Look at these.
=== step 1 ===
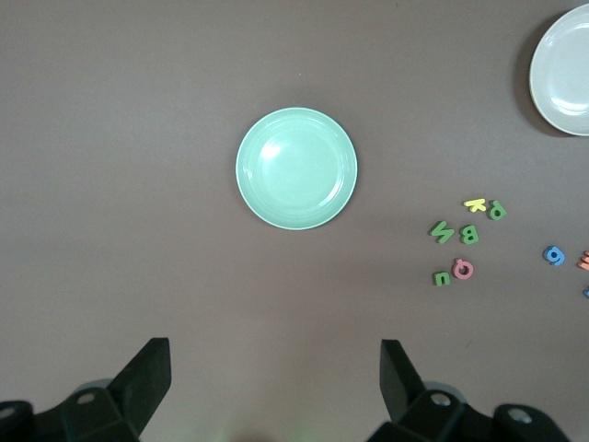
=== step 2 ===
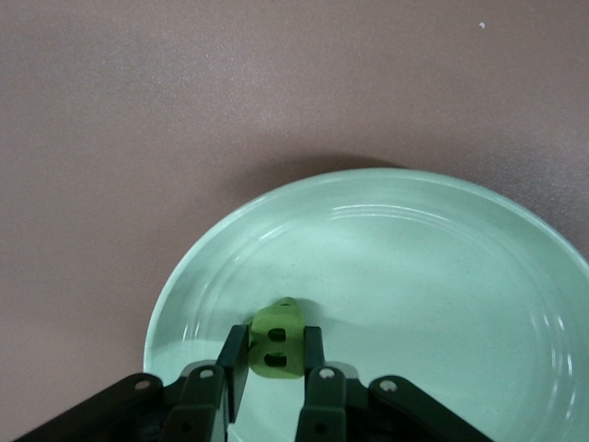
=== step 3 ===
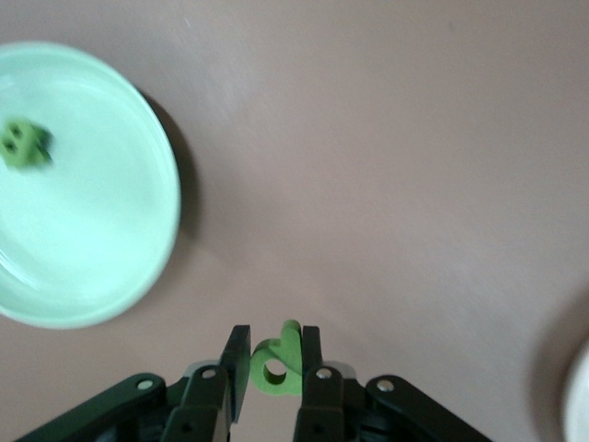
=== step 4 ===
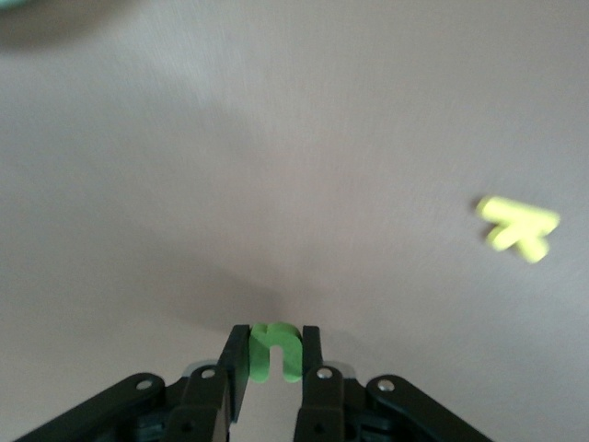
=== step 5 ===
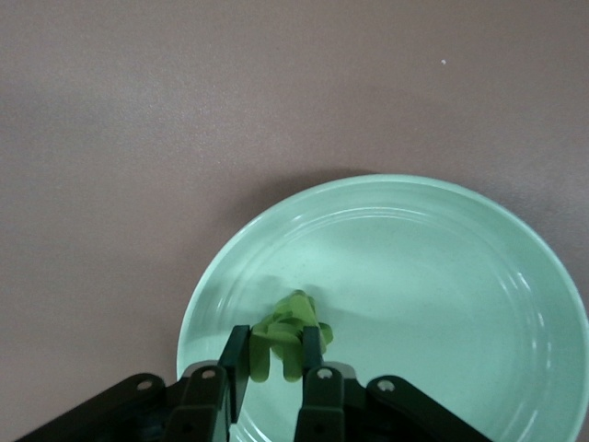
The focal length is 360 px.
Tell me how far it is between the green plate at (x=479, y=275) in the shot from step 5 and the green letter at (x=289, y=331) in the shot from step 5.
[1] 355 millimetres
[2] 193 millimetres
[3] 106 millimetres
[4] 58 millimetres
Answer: [3]
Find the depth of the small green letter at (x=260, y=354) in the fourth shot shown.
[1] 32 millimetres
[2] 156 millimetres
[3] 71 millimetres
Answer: [2]
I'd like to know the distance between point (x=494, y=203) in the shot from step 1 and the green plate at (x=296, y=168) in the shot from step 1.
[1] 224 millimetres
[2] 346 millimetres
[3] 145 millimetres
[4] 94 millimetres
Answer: [2]
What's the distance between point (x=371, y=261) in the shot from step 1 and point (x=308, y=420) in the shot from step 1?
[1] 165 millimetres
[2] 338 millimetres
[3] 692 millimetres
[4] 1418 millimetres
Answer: [2]
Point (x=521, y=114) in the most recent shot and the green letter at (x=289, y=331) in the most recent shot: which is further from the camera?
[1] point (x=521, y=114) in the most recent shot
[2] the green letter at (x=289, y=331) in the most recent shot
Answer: [1]
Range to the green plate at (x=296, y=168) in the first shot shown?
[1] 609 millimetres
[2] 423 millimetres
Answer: [1]
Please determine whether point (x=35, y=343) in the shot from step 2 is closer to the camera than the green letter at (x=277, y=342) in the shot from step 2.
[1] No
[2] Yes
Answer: [1]
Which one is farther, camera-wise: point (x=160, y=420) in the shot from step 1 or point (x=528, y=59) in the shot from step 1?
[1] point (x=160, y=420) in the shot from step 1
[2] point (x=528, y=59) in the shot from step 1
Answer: [1]
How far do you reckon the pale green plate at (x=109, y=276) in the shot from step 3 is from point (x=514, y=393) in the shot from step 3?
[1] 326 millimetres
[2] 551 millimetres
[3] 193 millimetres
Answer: [1]
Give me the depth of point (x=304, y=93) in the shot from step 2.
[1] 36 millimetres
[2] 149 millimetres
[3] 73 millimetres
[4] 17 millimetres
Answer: [2]
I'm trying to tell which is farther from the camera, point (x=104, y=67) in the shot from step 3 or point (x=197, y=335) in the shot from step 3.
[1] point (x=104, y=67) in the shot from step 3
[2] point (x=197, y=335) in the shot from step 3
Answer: [2]
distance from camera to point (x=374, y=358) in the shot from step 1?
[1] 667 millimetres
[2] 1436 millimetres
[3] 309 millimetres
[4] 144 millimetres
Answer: [1]
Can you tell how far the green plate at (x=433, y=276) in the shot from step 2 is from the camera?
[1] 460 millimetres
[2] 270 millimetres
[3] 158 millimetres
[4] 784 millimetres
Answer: [3]
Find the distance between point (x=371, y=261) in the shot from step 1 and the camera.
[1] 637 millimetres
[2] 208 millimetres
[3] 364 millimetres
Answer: [1]
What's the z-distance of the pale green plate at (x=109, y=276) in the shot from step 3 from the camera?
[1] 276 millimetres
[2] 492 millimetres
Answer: [1]
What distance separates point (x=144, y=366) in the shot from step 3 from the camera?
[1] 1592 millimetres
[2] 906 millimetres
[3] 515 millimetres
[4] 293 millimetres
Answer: [4]
